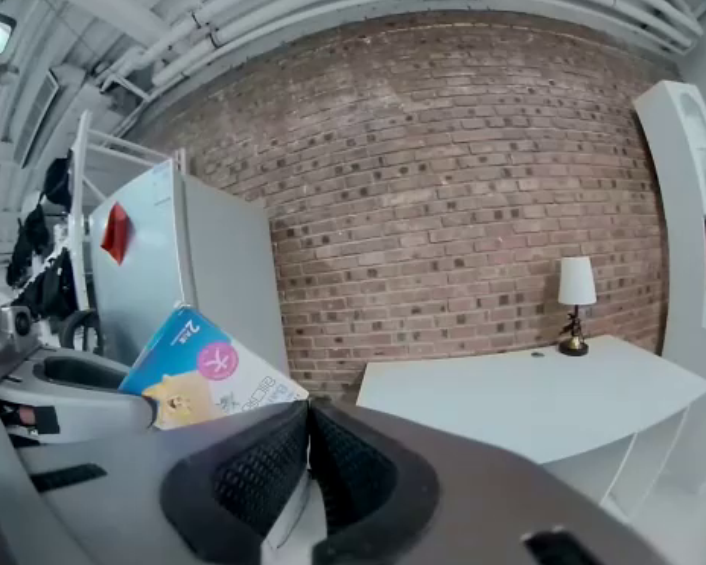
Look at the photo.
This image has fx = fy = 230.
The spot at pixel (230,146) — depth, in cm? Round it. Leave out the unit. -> 99
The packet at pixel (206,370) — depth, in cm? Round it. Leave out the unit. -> 13
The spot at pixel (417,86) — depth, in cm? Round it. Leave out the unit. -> 85
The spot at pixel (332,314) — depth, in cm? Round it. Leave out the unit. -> 101
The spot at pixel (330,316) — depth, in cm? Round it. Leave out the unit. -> 102
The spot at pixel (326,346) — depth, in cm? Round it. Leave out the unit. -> 104
